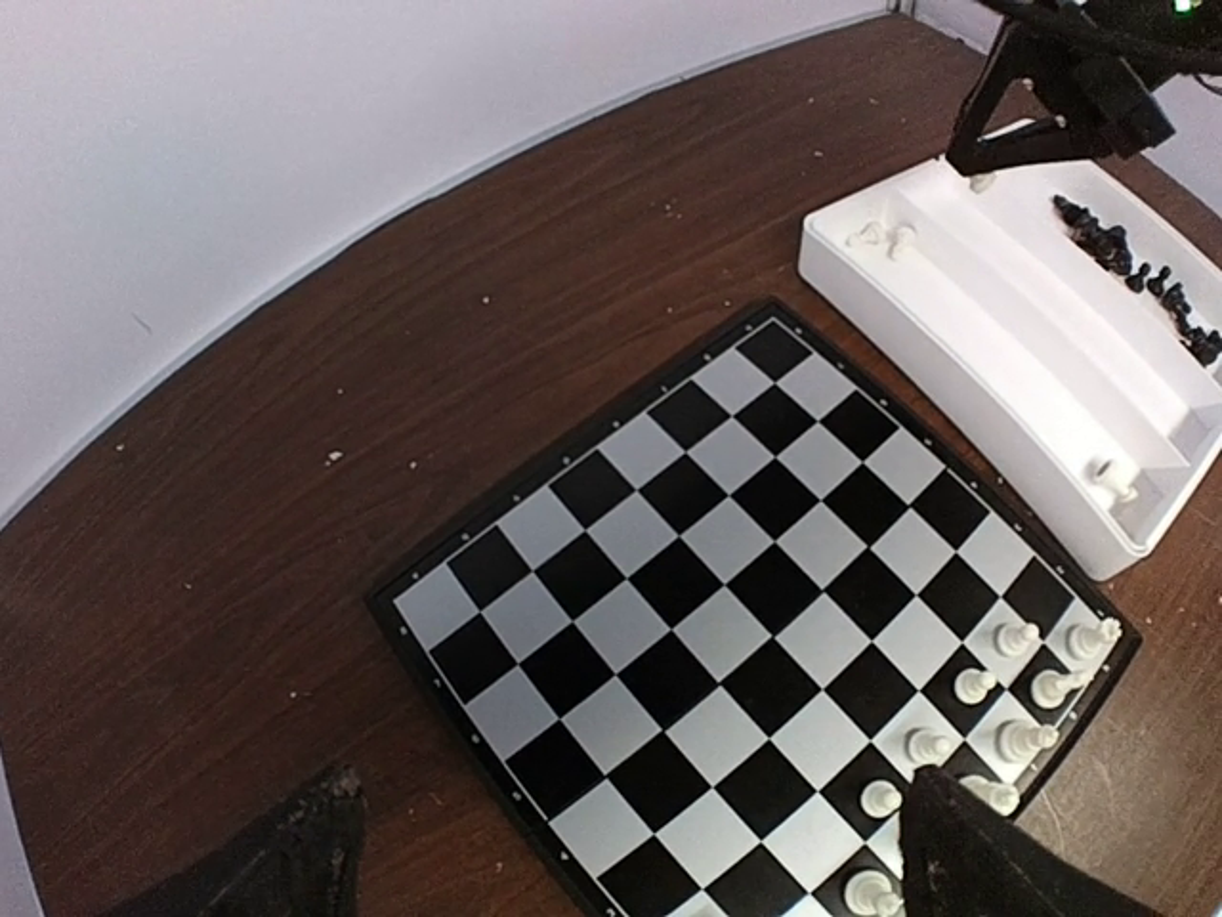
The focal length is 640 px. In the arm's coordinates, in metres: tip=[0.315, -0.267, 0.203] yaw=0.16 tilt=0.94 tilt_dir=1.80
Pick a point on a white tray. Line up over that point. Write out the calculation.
White tray: at (1062, 371)
Where the gripper would land: (673, 805)
Error right in the image ≈ 0.244 m
Error up in the image ≈ 0.216 m
Image right, in the arm's axes = (cos(yaw), sin(yaw)) = (cos(0.16), sin(0.16)) = (0.987, 0.159)
Image up, in the arm's axes = (-sin(yaw), cos(yaw)) = (-0.159, 0.987)
Move = error right × image right + error up × image up = 0.244 × (0.987, 0.159) + 0.216 × (-0.159, 0.987) = (0.206, 0.252) m
New position = tip + move = (0.315, -0.267) + (0.206, 0.252) = (0.521, -0.015) m
Distance to move = √(0.206² + 0.252²) = 0.325 m
Lined up already (within 0.02 m)? 0.325 ≥ 0.02, so no
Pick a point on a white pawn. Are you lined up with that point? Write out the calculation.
White pawn: at (867, 893)
Where the gripper would land: (673, 805)
Error right in the image ≈ 0.080 m
Error up in the image ≈ -0.044 m
Image right, in the arm's axes = (cos(yaw), sin(yaw)) = (cos(0.16), sin(0.16)) = (0.987, 0.159)
Image up, in the arm's axes = (-sin(yaw), cos(yaw)) = (-0.159, 0.987)
Move = error right × image right + error up × image up = 0.080 × (0.987, 0.159) + (-0.044) × (-0.159, 0.987) = (0.086, -0.031) m
New position = tip + move = (0.315, -0.267) + (0.086, -0.031) = (0.401, -0.298) m
Distance to move = √(0.086² + (-0.031)²) = 0.091 m
Lined up (within 0.02 m)? 0.091 ≥ 0.02, so no
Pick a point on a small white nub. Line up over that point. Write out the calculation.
Small white nub: at (1016, 639)
Where the gripper would land: (673, 805)
Error right in the image ≈ 0.156 m
Error up in the image ≈ 0.058 m
Image right, in the arm's axes = (cos(yaw), sin(yaw)) = (cos(0.16), sin(0.16)) = (0.987, 0.159)
Image up, in the arm's axes = (-sin(yaw), cos(yaw)) = (-0.159, 0.987)
Move = error right × image right + error up × image up = 0.156 × (0.987, 0.159) + 0.058 × (-0.159, 0.987) = (0.145, 0.082) m
New position = tip + move = (0.315, -0.267) + (0.145, 0.082) = (0.460, -0.185) m
Distance to move = √(0.145² + 0.082²) = 0.167 m
Lined up already (within 0.02 m)? 0.167 ≥ 0.02, so no
